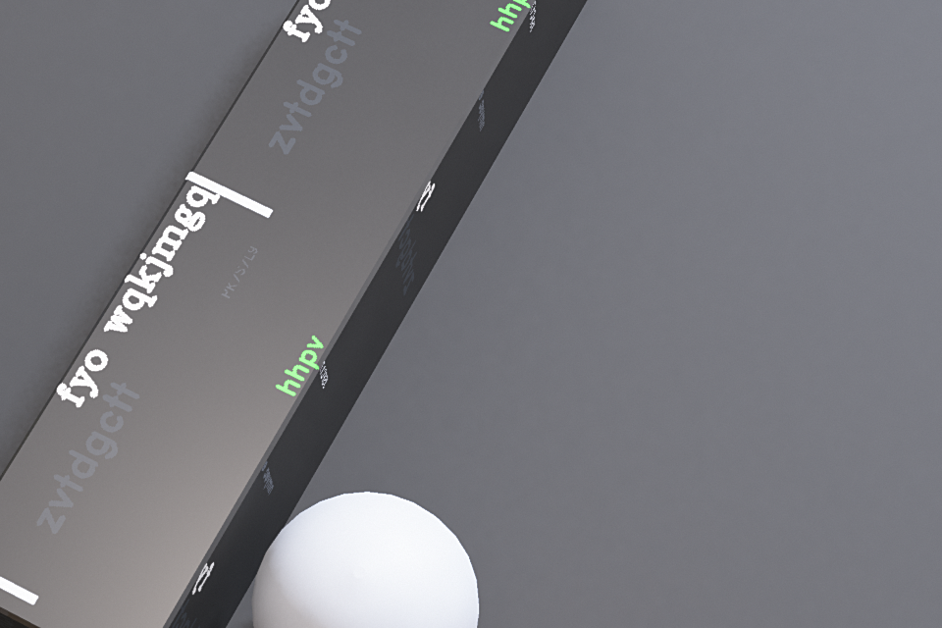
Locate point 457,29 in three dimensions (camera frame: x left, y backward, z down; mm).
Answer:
(3, -523, -56)

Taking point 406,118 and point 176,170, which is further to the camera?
point 176,170

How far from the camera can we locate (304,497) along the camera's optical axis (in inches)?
20.86

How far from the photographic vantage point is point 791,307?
0.54 m

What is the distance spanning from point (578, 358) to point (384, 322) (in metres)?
0.04

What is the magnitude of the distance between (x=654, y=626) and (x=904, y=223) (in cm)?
10.2

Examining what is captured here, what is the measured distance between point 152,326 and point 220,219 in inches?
0.99

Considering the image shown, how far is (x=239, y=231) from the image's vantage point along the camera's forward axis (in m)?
0.51

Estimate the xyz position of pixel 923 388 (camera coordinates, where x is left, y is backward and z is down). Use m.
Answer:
(-0.092, -0.537, 0.015)

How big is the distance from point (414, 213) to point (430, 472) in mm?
55

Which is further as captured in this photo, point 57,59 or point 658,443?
point 57,59

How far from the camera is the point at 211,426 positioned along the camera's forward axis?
1.613ft

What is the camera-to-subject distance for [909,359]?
0.54 m

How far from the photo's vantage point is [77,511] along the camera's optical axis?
486 mm

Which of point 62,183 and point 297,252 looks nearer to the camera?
point 297,252

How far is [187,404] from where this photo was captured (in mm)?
493

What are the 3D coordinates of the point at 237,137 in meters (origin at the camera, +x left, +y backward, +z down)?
(0.045, -0.515, -0.034)

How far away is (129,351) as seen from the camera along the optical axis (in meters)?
0.50

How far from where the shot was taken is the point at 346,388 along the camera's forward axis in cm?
52.4

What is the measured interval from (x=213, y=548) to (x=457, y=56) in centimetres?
11.0

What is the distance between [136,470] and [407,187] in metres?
0.08
